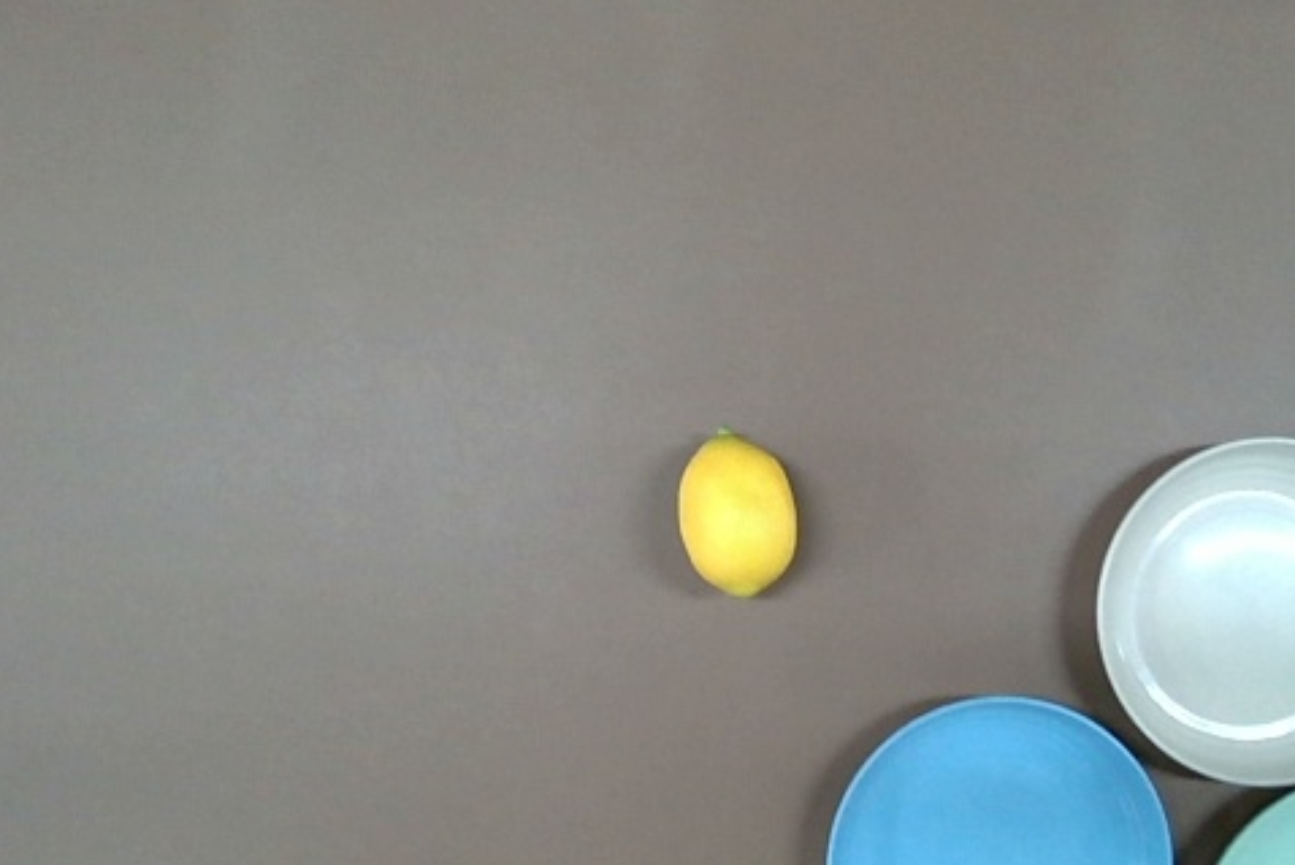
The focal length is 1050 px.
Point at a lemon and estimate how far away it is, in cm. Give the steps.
Pixel: (738, 511)
Endpoints: (739, 437), (739, 597)
Span in pixels = 597 - 437 = 160 px
Actual span ~ 8.7 cm
Distance = focal length * actual span / span in pixels = 1050 * 8.7 / 160 = 57.1 cm
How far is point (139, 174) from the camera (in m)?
0.606
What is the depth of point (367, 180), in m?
0.607
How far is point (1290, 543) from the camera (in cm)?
60.7
